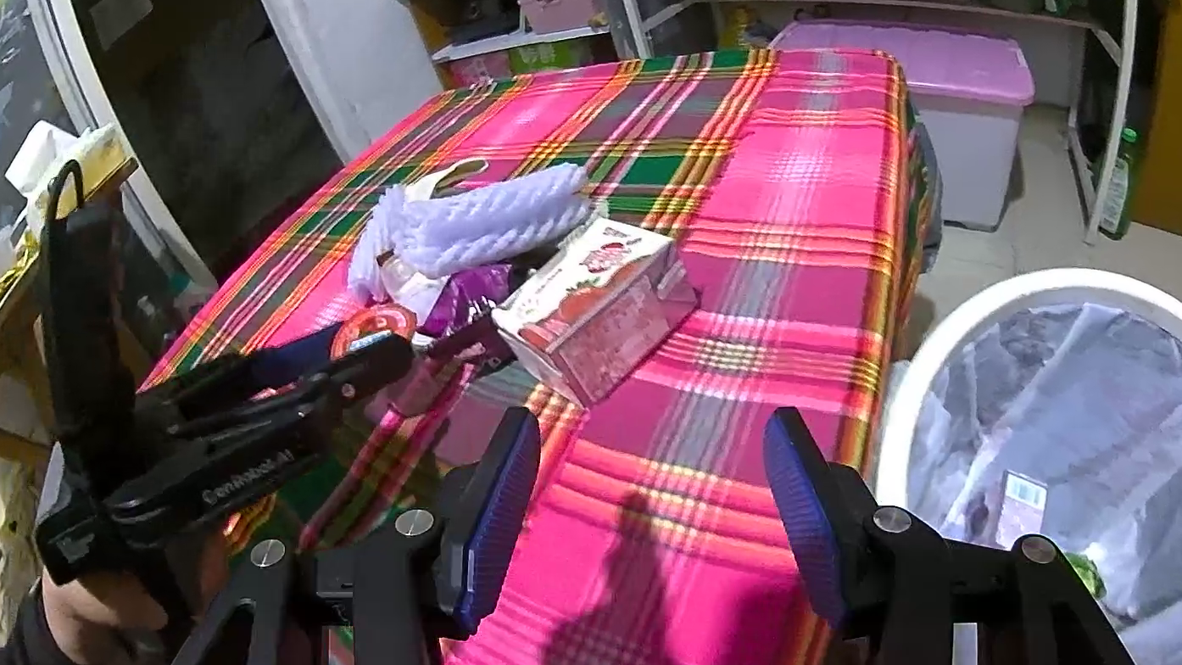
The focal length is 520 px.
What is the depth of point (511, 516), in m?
0.091
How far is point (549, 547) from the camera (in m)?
0.164
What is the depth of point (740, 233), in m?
0.264
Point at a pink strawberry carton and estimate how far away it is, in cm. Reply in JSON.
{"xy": [616, 292], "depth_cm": 19.8}
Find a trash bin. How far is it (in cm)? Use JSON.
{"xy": [1077, 380], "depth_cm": 22.8}
